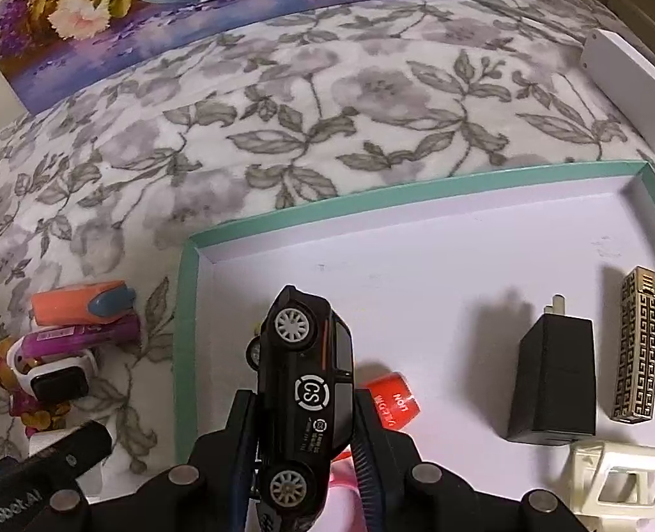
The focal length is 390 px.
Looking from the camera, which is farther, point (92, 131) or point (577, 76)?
point (92, 131)

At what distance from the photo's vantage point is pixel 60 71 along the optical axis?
14.21 inches

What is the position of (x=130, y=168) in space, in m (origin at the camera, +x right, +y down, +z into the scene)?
(-0.157, -0.082, 0.283)

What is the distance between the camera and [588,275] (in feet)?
0.606

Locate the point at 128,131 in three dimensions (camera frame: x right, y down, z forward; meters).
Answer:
(-0.168, -0.120, 0.294)

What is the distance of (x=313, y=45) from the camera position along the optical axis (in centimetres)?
31.0

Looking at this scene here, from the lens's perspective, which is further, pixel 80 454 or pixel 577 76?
pixel 577 76

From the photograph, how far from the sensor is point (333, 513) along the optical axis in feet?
0.508

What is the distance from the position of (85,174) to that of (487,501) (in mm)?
350

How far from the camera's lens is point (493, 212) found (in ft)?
0.693

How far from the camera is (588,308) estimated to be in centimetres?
17.7

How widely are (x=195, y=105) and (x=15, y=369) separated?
23.9cm

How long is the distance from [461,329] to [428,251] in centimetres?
4.6

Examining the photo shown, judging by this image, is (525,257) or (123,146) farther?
(123,146)

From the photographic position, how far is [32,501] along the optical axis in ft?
0.282

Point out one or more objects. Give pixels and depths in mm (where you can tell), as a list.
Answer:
- black toy car (303, 391): 101 mm
- cream stand (620, 481)
- red-capped glue stick (392, 400): 155 mm
- black charger (553, 384): 129 mm
- white box (639, 91)
- gold patterned bar (636, 347)

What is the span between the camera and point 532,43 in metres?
0.282

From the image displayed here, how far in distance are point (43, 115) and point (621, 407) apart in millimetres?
628
